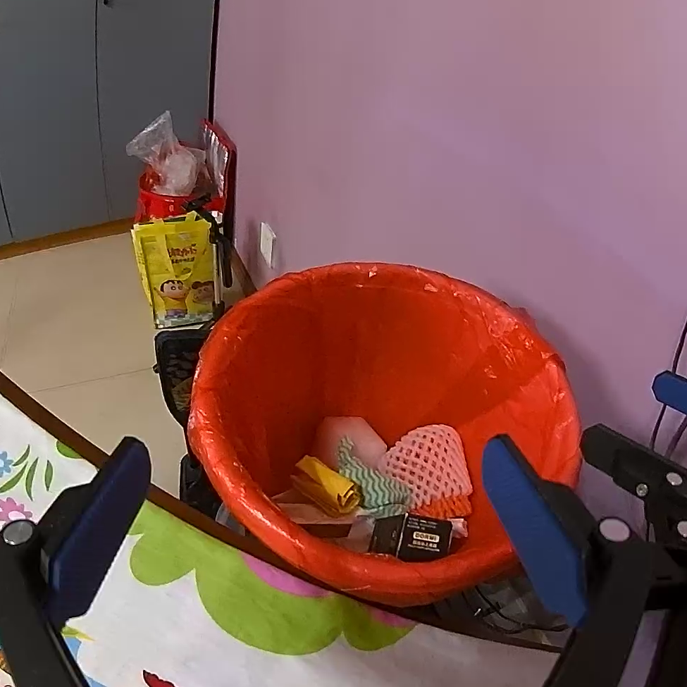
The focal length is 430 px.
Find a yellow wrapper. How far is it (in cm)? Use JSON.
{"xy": [328, 485], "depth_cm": 33.4}
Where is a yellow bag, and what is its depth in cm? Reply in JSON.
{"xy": [173, 268], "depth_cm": 107.4}
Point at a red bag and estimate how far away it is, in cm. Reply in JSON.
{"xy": [537, 418], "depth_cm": 29.5}
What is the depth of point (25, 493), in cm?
20.9
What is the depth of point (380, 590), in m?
0.179
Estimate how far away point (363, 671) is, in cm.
16.3
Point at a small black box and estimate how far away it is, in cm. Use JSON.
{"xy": [415, 535], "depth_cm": 27.3}
